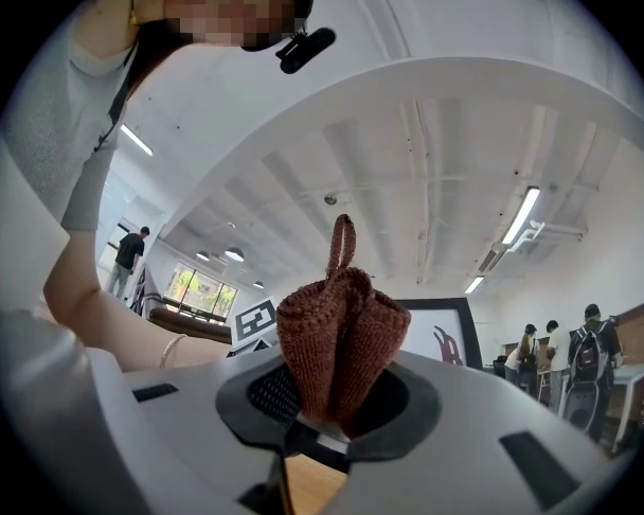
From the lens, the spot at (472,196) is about 7 ft away.
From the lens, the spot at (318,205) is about 12 ft away.
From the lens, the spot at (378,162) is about 8 ft away.
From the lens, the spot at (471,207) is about 7 ft away.
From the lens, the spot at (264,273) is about 27 ft away.
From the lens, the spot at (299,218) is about 14 ft away.
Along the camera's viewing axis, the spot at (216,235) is 20 ft out.
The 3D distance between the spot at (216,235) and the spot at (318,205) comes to 16 ft.
